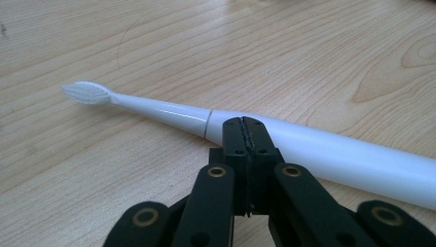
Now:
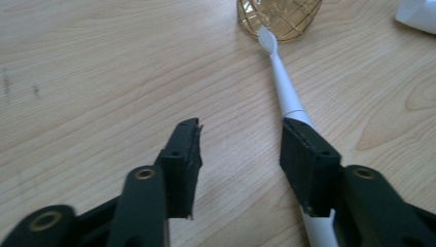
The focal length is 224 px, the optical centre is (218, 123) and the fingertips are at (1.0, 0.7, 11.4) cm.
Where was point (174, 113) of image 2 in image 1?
[162, 59]
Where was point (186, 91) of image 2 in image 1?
[175, 38]
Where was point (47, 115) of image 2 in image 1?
[16, 56]
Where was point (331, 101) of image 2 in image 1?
[327, 55]
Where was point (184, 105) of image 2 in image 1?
[173, 52]
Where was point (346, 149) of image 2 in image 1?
[341, 101]
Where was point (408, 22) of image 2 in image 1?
out of view
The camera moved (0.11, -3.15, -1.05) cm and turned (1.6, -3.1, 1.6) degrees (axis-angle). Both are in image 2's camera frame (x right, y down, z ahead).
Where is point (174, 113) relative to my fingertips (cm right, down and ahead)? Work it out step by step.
In image 1: (162, 59)
Lens distortion: small
With the camera's turn undone = (162, 59) rotated by (-1.6, 3.1, -1.6) degrees = (173, 68)
Parallax in y = 68 - 113 = -45 px
Pixels from centre = 68 - 123 = -55 px
Depth = (focal length × move down - pixels from centre × move ahead) / parallax = (224 × (-3.15) - (-55) × (-1.05)) / (-45) = (-705.6 - 57.75) / (-45) = -763.35 / (-45) = 17.0 cm
Right of the camera = (x - centre x) × depth / focal length = (174 - 218) × 17.0 / 224 = -3.3 cm
Down from the camera = (y - centre y) × depth / focal length = (113 - 123) × 17.0 / 224 = -0.8 cm
Offset = (right, down, depth) - fingertips = (-3.3, -0.8, 17.0) - (1.0, 0.7, 11.4) = (-4.3, -1.5, 5.6) cm
Between the fingers? no
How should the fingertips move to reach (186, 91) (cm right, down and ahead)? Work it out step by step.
In image 1: (175, 38)
Lens distortion: small
With the camera's turn undone = (175, 38) rotated by (-1.6, 3.1, -1.6) degrees = (186, 47)
Parallax in y = 47 - 91 = -44 px
Pixels from centre = 47 - 123 = -76 px
Depth = (focal length × move down - pixels from centre × move ahead) / parallax = (224 × (-3.15) - (-76) × (-1.05)) / (-44) = (-705.6 - 79.8) / (-44) = -785.4 / (-44) = 17.8 cm
Right of the camera = (x - centre x) × depth / focal length = (186 - 218) × 17.8 / 224 = -2.5 cm
Down from the camera = (y - centre y) × depth / focal length = (91 - 123) × 17.8 / 224 = -2.5 cm
Offset = (right, down, depth) - fingertips = (-2.5, -2.5, 17.8) - (1.0, 0.7, 11.4) = (-3.5, -3.2, 6.4) cm
Between the fingers? no
